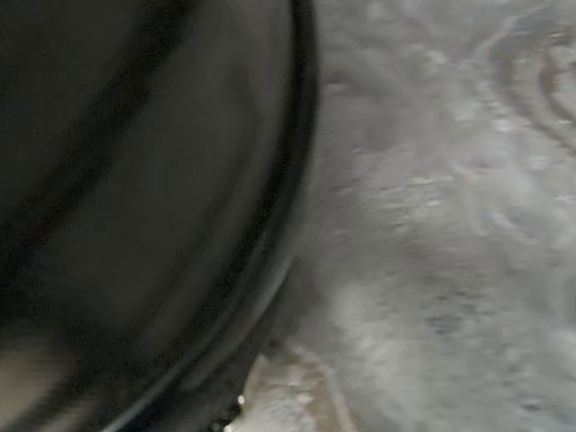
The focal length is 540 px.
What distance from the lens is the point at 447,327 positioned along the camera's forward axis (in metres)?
0.174

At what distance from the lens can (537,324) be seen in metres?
0.171

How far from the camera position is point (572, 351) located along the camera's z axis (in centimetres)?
16.8

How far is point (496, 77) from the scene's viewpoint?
19.7cm

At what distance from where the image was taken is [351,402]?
17.2 cm

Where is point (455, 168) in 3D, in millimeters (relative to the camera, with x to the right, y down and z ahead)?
(55, -16, 190)

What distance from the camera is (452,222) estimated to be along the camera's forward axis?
18.4 cm

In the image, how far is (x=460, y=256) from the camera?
0.180m

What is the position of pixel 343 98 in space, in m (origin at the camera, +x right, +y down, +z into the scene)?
(0.020, -0.042, 0.205)

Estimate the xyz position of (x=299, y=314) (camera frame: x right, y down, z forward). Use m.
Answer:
(0.002, 0.030, 0.182)

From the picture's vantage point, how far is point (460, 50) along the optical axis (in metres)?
0.203

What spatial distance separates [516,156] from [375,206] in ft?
0.158

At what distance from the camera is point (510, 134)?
19.0 centimetres
